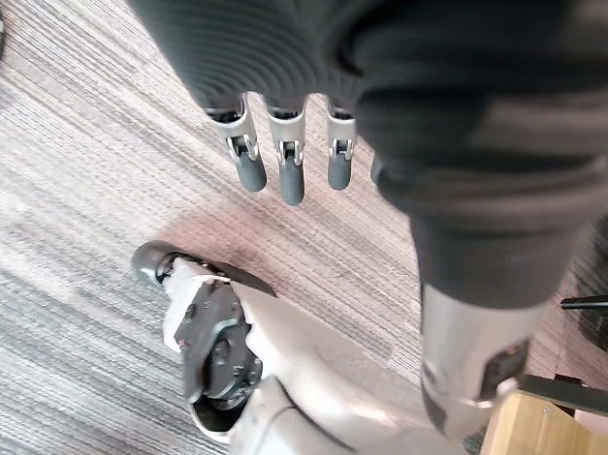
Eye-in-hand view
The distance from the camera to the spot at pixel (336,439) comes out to 10 cm.
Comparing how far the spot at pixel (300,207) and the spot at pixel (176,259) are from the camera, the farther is the spot at pixel (300,207).
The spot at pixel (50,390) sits 42 cm from the camera.
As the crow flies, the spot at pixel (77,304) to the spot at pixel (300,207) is 38 cm.
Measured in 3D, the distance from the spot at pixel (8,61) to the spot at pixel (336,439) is 66 cm.
